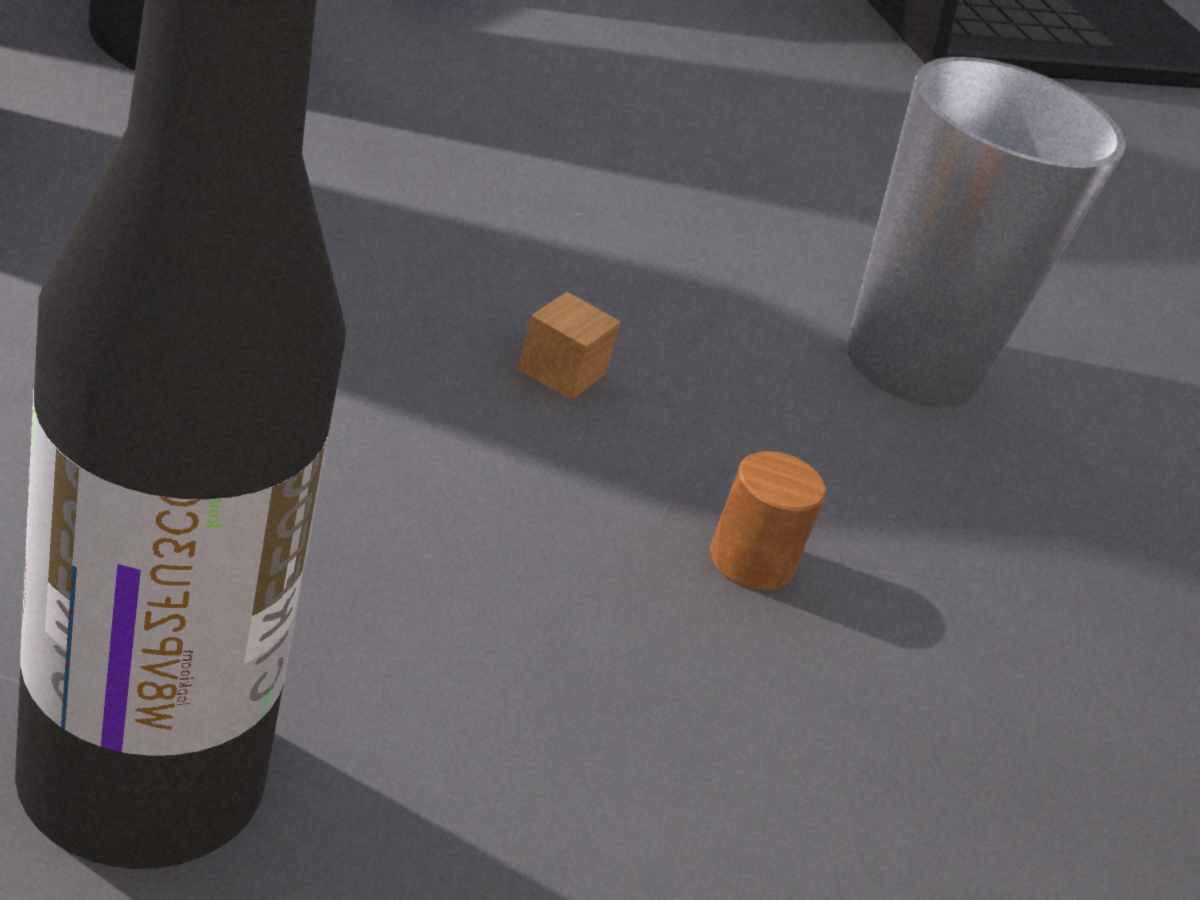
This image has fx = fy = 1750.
How far apart, point to point, are the spot at x=275, y=9 and the cube at x=568, y=345?
[A] 19.1 cm
[B] 12.4 cm
[C] 29.4 cm
=> [C]
Can you tell me which is farther away, the spot at x=188, y=806 or the cylinder at x=767, y=520?
[A] the cylinder at x=767, y=520
[B] the spot at x=188, y=806
=> [A]
Judging by depth only, is the cup at x=973, y=222 nearer to the viewer than the spot at x=385, y=652?
[A] Yes
[B] No
=> [B]
